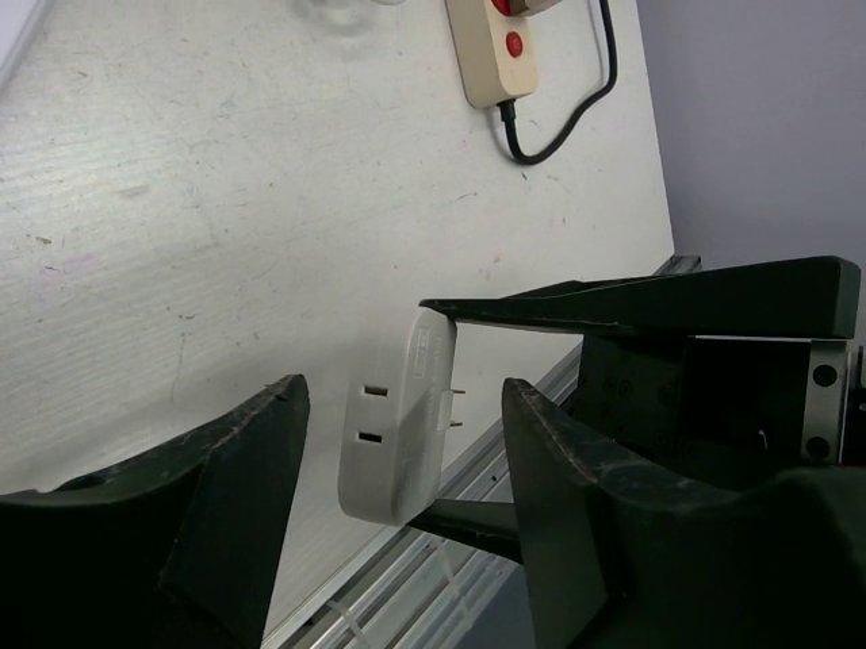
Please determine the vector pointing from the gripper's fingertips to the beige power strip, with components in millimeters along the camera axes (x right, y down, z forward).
(50, -191, 177)

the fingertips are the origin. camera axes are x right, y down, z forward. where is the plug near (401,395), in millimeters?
(-1, 1, -3)

